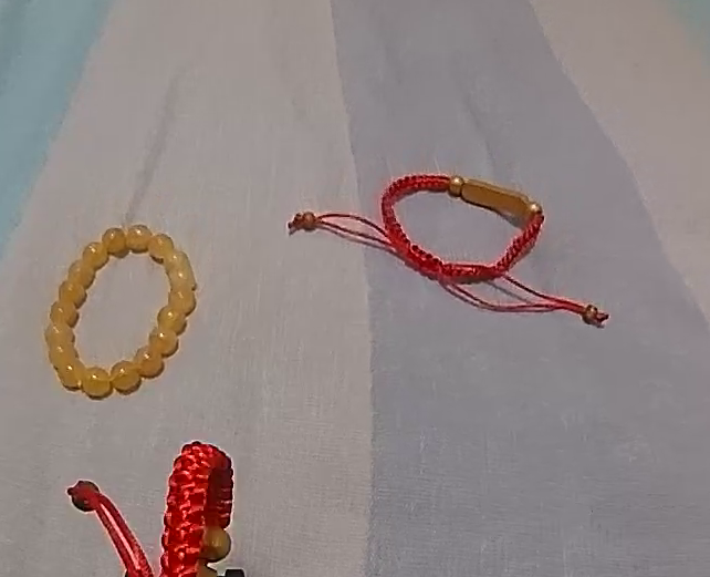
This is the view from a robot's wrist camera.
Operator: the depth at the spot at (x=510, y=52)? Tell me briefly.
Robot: Its depth is about 16.0 inches.
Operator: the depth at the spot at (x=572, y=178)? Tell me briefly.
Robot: Its depth is about 12.7 inches.
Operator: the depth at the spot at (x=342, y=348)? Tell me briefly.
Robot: Its depth is about 9.4 inches.
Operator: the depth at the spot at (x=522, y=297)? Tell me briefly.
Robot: Its depth is about 10.4 inches.
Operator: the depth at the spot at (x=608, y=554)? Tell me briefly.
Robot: Its depth is about 7.9 inches.
